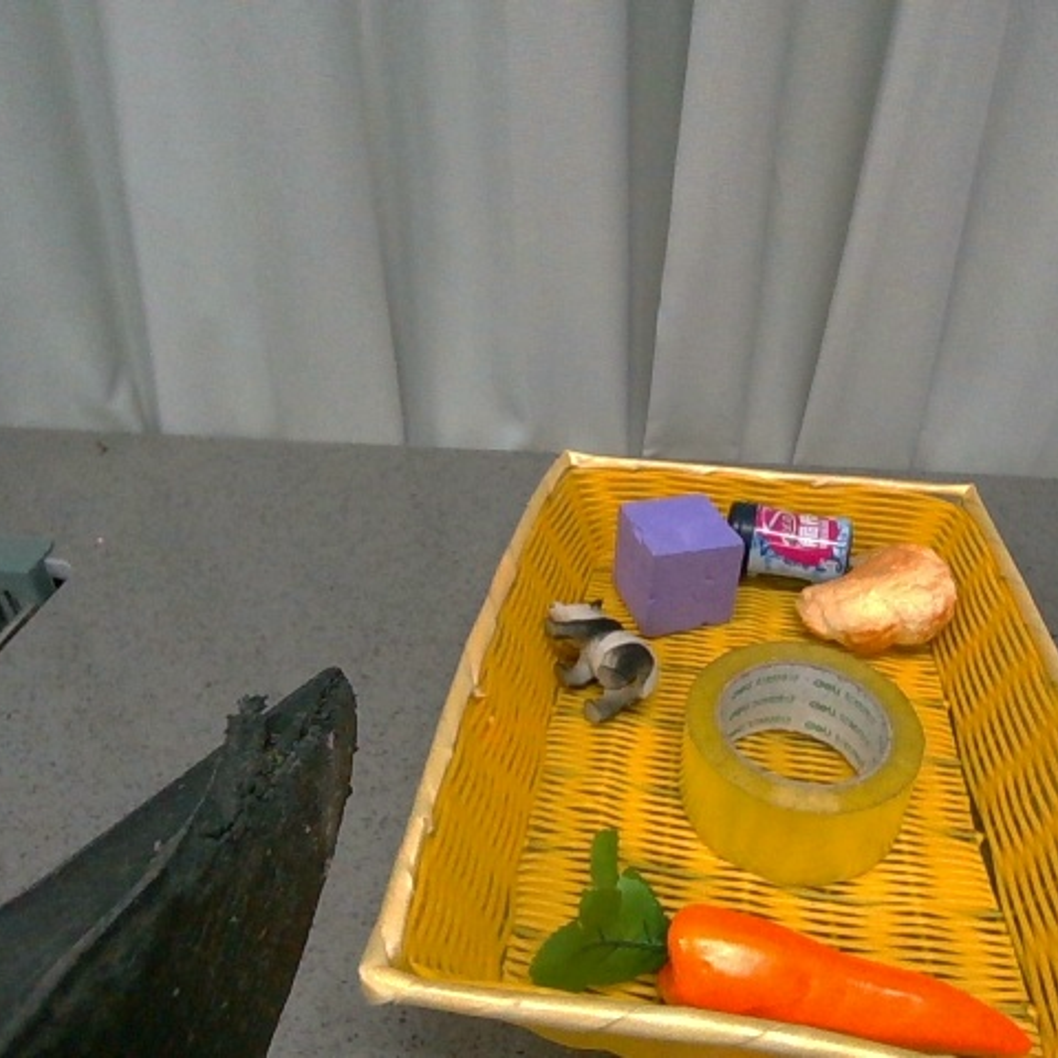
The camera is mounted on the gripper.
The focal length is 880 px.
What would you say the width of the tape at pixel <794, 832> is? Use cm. 10.6 cm.
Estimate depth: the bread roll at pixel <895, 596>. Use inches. 19.5 in.
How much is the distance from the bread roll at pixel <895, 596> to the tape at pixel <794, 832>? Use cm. 17.4 cm.
